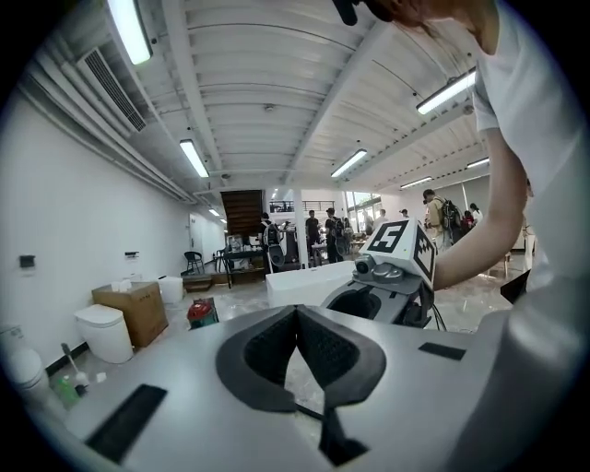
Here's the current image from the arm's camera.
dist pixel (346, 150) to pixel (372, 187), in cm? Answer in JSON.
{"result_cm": 292.2}

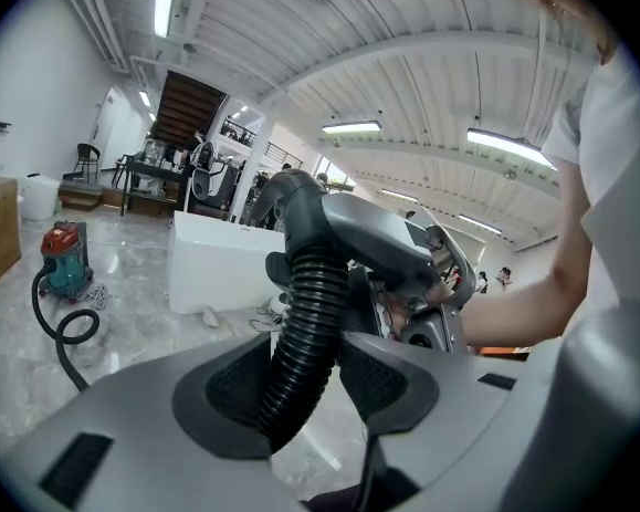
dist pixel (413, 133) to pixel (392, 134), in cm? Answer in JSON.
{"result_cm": 42.8}

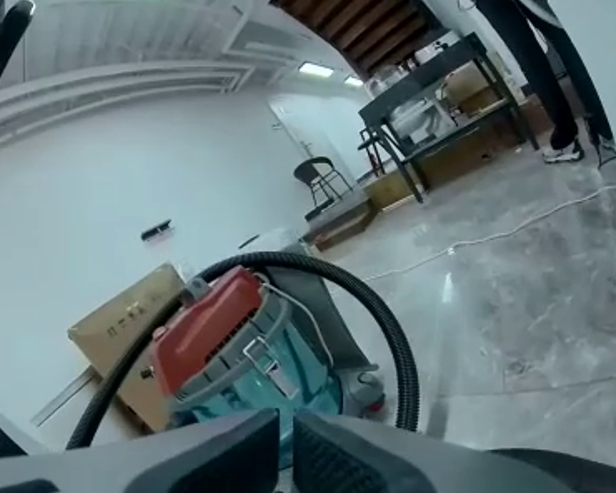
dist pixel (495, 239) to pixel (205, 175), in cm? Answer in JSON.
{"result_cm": 256.9}

